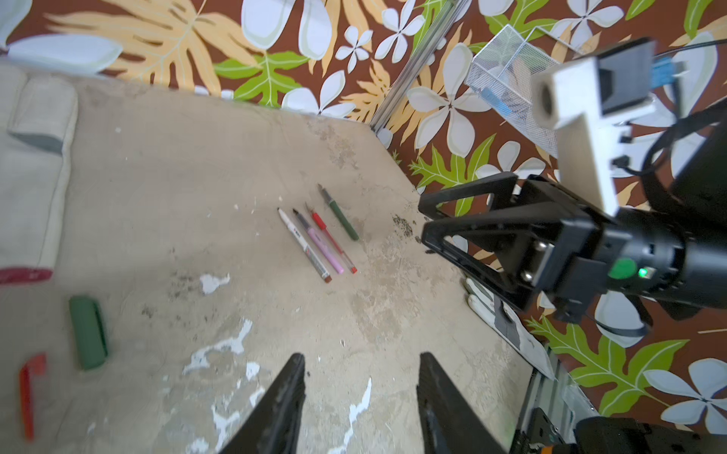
Q: Would point (537, 403) be farther from the viewpoint than point (120, 227)?
A: No B: Yes
A: B
Q: Would point (378, 406) be more than 0.2 metres from the camera in this shot?
A: No B: Yes
A: B
Q: Camera distance of point (186, 380)?
A: 0.766 metres B: 0.226 metres C: 0.416 metres D: 0.122 metres
A: B
Q: If I'm looking through this camera, how far away is point (424, 142)?
A: 0.261 metres B: 0.757 metres C: 0.444 metres D: 1.289 metres
A: B
Q: i need the depth for point (174, 389)
A: 0.590 metres B: 0.218 metres C: 0.971 metres D: 0.359 metres
A: B
Q: Is point (364, 164) more distant from the camera than 2 metres?
A: Yes B: No
A: B
Q: How far would I have to move to get from point (186, 380) to point (378, 406) in a straight line?
A: 0.207 metres B: 0.316 metres C: 0.483 metres D: 0.135 metres
A: A
